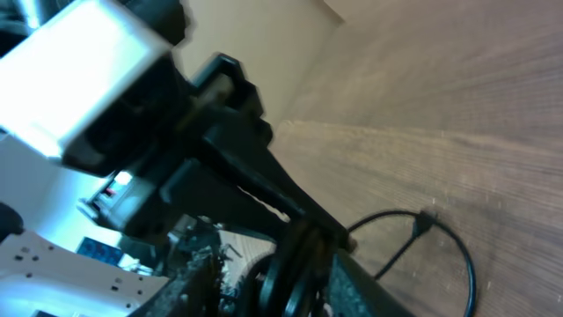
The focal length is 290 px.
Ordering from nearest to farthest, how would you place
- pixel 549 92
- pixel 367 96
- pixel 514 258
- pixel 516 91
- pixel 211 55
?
pixel 514 258 < pixel 549 92 < pixel 516 91 < pixel 367 96 < pixel 211 55

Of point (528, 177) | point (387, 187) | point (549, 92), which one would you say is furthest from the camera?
point (387, 187)

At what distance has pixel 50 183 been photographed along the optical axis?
9.796 ft

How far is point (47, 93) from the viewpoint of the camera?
0.231ft

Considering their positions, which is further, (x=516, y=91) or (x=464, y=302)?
(x=516, y=91)

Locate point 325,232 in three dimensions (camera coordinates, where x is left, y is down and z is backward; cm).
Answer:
(-2.1, 3.3, -12.5)

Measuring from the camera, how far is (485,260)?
23.7cm

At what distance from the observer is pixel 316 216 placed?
0.410 feet

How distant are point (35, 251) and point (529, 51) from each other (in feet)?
1.944

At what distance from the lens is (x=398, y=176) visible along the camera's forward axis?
372 mm

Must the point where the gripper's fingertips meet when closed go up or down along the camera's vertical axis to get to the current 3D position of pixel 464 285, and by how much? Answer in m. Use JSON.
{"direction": "down", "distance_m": 0.075}

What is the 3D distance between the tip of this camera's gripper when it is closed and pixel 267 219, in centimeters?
3.0

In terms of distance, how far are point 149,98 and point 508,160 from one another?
1.004 feet

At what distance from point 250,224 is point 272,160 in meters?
0.029

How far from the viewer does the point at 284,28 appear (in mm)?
951

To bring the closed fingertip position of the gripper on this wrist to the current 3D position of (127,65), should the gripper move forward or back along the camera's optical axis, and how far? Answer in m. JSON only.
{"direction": "back", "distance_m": 0.019}

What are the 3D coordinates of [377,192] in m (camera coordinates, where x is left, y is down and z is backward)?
(-0.136, 0.049, -0.392)

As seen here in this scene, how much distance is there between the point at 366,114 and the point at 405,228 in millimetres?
258

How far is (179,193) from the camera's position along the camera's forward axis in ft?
0.395

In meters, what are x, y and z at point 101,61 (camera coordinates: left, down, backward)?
(0.046, -0.025, -0.074)

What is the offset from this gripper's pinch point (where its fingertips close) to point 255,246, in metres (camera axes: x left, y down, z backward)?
(0.053, 0.165, -0.547)

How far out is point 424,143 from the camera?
0.363 meters

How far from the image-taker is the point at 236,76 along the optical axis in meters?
0.151

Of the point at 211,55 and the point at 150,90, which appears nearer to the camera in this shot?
the point at 150,90

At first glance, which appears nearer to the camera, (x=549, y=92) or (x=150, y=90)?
(x=150, y=90)

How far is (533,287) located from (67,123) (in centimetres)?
28.8

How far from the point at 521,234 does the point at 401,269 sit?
11.3cm
